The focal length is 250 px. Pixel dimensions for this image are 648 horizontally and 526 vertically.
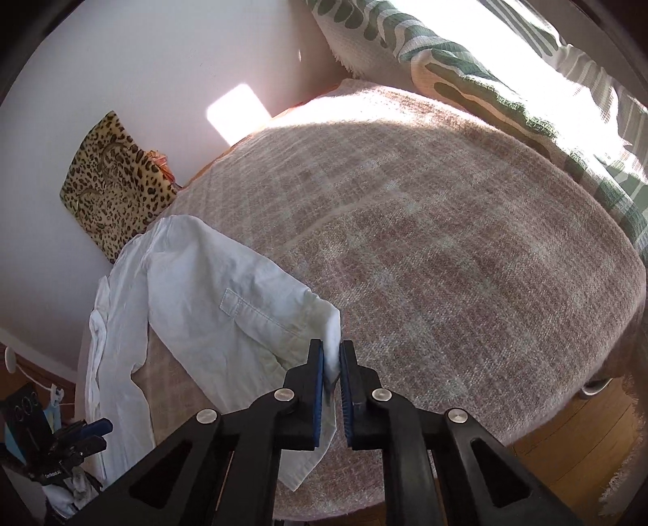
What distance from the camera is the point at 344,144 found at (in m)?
0.288

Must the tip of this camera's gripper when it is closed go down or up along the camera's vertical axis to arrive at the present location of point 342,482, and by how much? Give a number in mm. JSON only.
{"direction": "down", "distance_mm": 91}

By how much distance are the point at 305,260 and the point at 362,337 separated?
3.47 inches

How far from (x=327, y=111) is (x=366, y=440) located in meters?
0.478

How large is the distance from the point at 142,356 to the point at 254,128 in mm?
662

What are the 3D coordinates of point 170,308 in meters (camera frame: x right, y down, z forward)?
(-0.184, 0.032, 0.251)

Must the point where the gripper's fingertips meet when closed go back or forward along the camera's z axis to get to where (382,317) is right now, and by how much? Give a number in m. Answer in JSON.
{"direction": "forward", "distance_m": 0.034}

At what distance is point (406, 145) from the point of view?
23.4cm

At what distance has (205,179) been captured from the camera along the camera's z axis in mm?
474

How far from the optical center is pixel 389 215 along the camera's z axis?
0.200 metres

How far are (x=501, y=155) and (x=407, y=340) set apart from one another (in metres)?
0.204

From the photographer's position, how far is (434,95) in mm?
267

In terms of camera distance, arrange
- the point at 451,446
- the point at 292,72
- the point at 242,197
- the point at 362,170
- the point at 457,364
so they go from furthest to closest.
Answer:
the point at 292,72, the point at 242,197, the point at 362,170, the point at 457,364, the point at 451,446

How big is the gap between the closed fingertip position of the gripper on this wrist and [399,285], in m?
0.073

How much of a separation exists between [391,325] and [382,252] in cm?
5.9

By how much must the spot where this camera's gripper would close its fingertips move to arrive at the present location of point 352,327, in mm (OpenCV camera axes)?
(18, -4, 39)

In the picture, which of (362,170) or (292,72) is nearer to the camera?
(362,170)

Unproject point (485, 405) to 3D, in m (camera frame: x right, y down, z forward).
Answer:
(0.092, 0.072, 0.108)

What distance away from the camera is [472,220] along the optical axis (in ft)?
0.536

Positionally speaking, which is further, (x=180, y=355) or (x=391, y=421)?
(x=180, y=355)

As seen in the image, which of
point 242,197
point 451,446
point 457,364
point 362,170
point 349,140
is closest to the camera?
point 451,446

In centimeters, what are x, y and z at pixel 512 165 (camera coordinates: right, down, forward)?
(17.5, -10.8, 16.5)

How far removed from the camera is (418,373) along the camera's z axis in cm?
13.6

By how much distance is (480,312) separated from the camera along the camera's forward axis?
0.134 m

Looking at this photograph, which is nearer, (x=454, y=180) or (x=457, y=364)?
(x=457, y=364)

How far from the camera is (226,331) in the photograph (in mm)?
210

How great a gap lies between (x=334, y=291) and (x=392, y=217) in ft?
0.259
